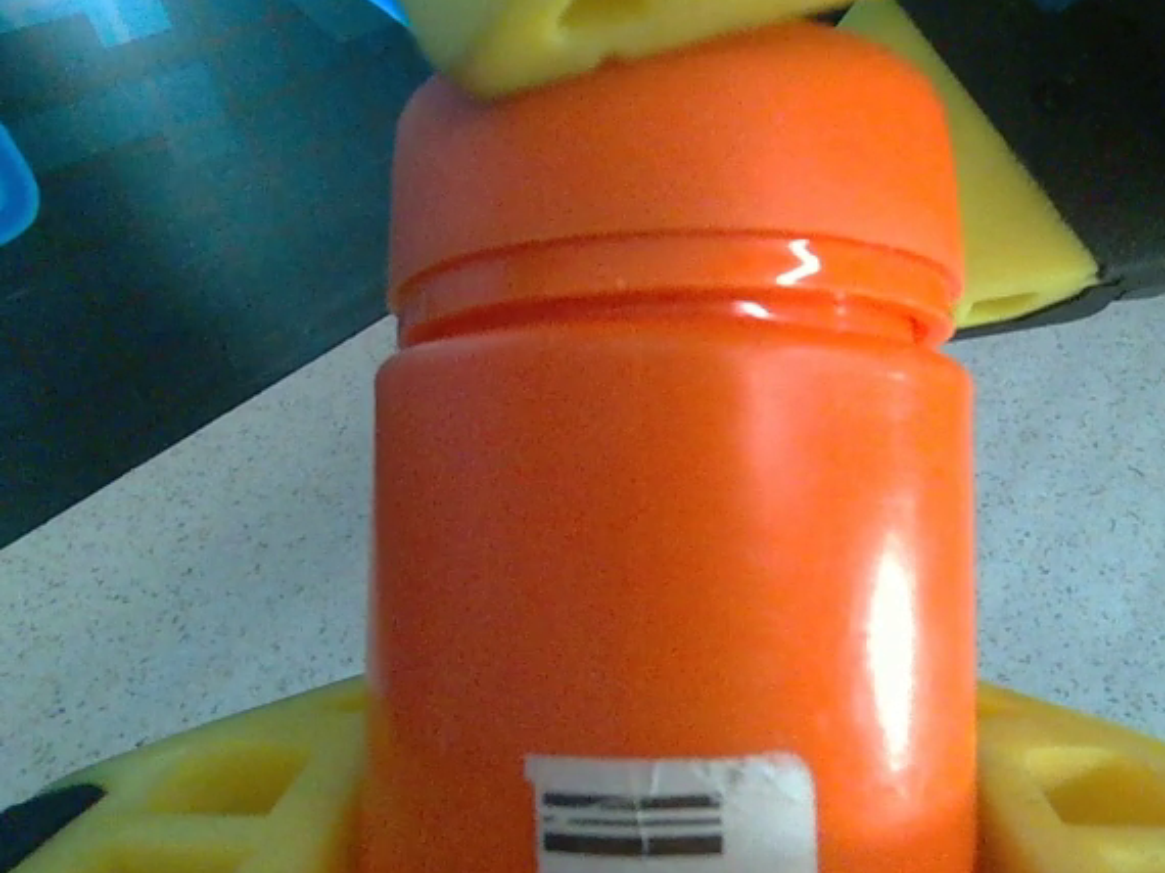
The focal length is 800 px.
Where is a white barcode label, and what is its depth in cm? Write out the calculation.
Location: (634, 833)
Edges: (539, 834), (815, 831)
Apparent size = sqrt((815 - 539)^2 + (834 - 831)^2) = 276 px
True size: about 1.8 cm
Distance = focal length * true size / apparent size = 800 * 1.8 / 276 = 5.2 cm
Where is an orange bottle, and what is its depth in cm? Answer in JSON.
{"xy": [675, 679], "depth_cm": 5.1}
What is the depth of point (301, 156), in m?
0.468
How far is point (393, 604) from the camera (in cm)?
5.9
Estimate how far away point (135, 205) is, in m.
0.409
